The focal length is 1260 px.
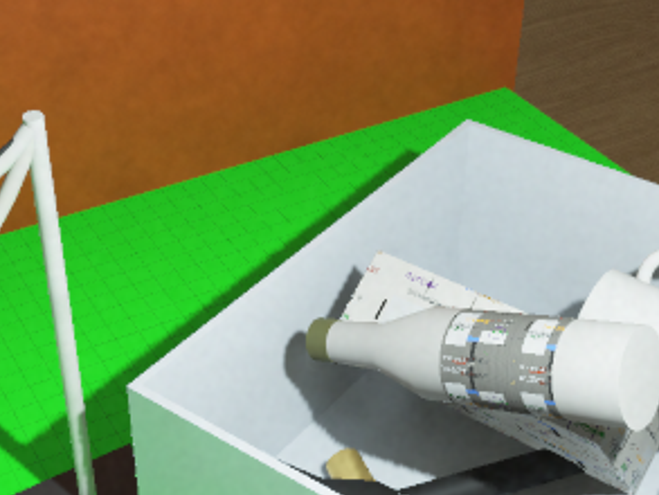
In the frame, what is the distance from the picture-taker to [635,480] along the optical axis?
35.50 inches

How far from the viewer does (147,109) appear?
1.190 metres

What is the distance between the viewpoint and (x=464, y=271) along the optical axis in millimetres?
1096

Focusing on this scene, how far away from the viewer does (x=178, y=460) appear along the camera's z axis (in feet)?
2.505

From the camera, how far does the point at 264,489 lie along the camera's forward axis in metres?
0.722

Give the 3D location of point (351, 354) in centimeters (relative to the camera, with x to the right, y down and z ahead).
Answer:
(1.5, 7.0, 82.6)

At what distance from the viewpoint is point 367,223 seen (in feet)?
3.056

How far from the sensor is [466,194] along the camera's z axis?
3.457 ft

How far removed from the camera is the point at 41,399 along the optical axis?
39.16 inches

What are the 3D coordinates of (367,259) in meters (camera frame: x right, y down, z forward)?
(0.029, 0.009, 0.953)

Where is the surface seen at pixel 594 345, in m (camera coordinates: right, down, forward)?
(0.147, 0.055, 0.710)

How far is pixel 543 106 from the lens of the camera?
2903mm
